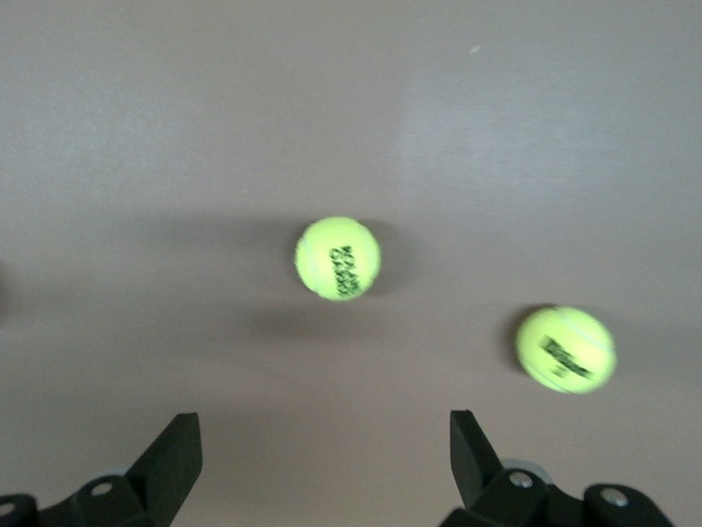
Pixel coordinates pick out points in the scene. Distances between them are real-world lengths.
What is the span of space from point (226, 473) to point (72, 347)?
0.653 feet

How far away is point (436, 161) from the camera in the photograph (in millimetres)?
352

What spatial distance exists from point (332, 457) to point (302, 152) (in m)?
0.29

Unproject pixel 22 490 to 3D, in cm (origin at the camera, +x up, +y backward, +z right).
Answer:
(-24.1, -45.3, -35.5)

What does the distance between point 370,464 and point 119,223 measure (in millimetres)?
330

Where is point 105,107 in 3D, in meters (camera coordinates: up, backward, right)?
(0.141, -0.374, -0.220)

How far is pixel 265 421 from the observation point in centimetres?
41.2

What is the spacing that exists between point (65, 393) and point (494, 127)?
0.48m

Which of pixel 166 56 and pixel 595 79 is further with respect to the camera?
pixel 166 56

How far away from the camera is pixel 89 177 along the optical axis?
38.7 cm

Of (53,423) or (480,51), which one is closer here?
(480,51)

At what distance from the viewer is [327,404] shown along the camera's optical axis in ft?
1.32

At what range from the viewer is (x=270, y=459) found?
41.9cm

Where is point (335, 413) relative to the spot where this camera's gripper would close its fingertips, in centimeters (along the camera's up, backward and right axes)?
(-8.1, -23.9, -0.7)

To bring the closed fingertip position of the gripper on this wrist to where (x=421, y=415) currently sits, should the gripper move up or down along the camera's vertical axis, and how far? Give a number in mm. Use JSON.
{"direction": "down", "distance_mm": 80}

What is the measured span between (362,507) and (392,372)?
0.15 meters

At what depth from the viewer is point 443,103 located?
1.125 ft

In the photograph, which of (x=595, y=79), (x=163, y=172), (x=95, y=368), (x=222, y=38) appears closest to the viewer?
(x=595, y=79)

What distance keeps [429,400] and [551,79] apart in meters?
0.29

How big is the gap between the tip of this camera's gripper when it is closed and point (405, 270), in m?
0.22

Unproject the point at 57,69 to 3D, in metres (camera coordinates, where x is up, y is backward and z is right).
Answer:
(0.173, -0.373, -0.262)

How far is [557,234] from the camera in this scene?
1.154ft

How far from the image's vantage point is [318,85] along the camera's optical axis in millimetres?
351

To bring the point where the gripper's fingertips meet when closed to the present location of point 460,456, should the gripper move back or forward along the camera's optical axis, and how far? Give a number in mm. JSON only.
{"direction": "back", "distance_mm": 29}

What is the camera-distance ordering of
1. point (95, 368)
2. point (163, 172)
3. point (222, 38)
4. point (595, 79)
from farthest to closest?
point (95, 368) → point (163, 172) → point (222, 38) → point (595, 79)

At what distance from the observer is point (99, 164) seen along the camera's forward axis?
1.260ft
